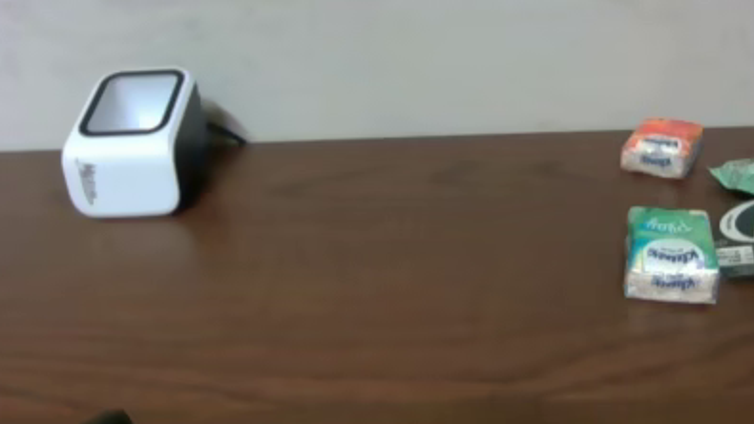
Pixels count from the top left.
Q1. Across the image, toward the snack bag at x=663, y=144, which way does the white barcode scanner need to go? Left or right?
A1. right

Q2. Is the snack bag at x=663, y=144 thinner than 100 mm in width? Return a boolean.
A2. true

